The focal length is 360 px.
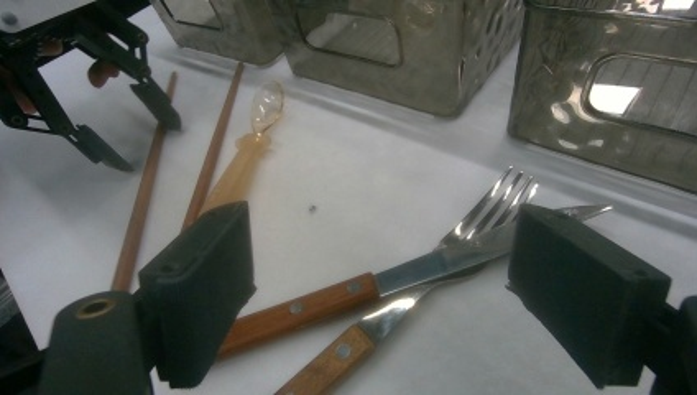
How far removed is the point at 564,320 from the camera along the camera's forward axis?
0.248 feet

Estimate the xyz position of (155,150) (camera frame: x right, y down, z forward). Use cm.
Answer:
(-14.8, -3.6, 27.4)

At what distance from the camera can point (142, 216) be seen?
0.761ft

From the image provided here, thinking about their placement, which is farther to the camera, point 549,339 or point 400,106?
point 400,106

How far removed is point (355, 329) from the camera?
0.478 feet

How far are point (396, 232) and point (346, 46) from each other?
131 mm

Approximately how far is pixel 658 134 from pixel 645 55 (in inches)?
1.47

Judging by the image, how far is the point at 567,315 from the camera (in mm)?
74

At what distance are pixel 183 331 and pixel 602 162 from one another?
0.653ft

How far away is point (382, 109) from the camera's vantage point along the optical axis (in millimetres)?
248

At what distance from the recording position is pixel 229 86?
0.310m

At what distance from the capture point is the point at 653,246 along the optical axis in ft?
0.501

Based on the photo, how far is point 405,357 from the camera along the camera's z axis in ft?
0.481

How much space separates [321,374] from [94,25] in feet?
0.840

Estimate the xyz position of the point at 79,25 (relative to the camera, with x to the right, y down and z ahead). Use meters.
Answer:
(-0.170, -0.109, 0.224)

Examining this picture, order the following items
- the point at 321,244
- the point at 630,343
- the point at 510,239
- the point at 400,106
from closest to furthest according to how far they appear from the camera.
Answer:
the point at 630,343, the point at 510,239, the point at 321,244, the point at 400,106

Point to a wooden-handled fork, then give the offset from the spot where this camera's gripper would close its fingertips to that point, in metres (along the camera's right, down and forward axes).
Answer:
[485, 218], offset (0.060, 0.004, 0.065)

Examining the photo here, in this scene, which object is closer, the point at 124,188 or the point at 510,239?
the point at 510,239
